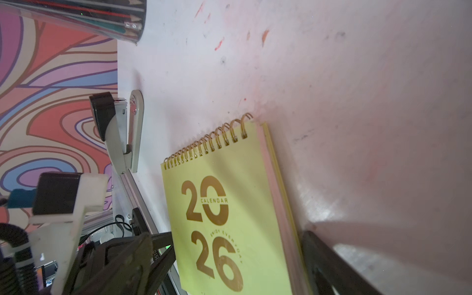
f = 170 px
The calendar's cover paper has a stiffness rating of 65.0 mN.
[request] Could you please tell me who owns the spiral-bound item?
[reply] I'm sorry, but the photo doesn't show who owns it.
[request] lateral offset of the point at (133,127) from the end effector's fingertips. Report lengths in millimetres.
[reply] Left 159 millimeters
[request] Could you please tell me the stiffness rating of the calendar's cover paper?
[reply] The stiffness rating of the calendar's cover paper is 65.0 mN.
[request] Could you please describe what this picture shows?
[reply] A tilted close-up view shows a yellow 2026 desk calendar between dark gripper fingers on a pale surface, with pencils and a colourful swirling pattern to the left.
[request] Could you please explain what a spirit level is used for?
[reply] A spirit level is used to check whether a surface is perfectly horizontal or vertical.
[request] the depth at the point at (133,127) in millimetres?
[reply] 271 millimeters
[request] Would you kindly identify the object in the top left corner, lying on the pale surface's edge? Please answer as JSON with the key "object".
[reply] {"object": "a bundle of pencils"}
